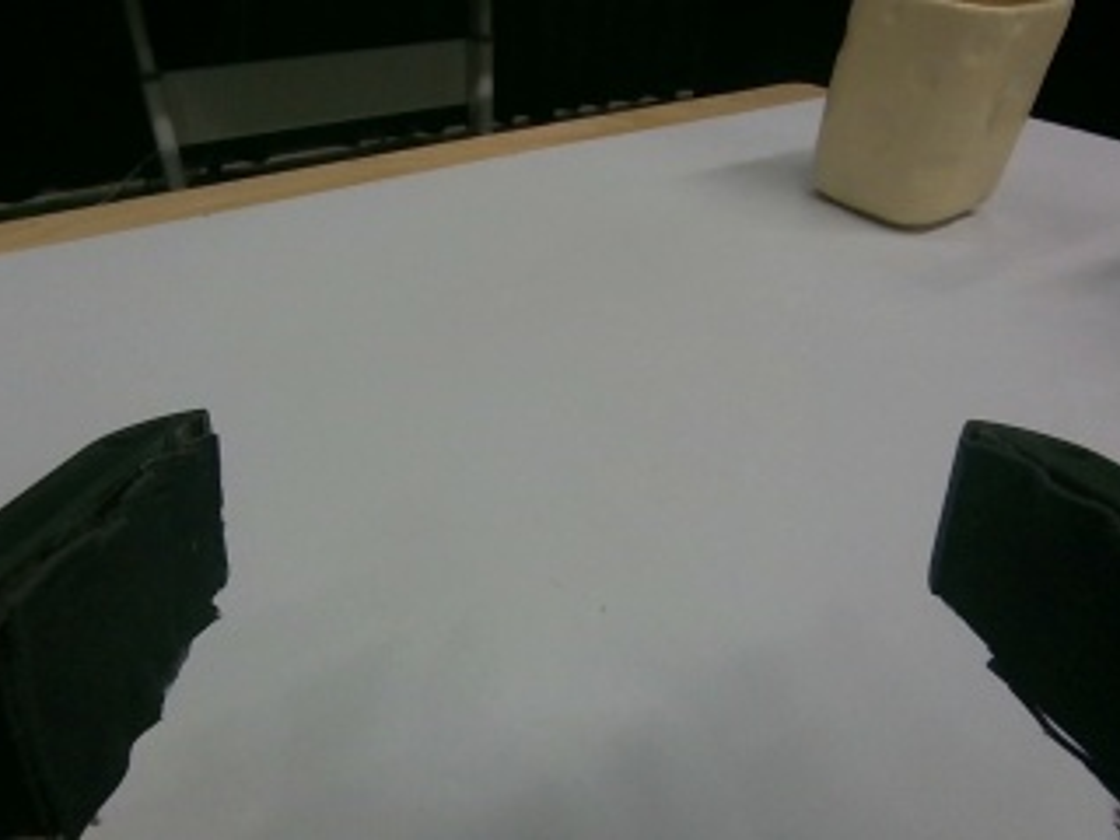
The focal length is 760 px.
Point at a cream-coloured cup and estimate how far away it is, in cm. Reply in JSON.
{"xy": [943, 61], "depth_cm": 36.1}
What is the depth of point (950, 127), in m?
0.37
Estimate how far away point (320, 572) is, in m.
0.22
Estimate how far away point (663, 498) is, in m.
0.24
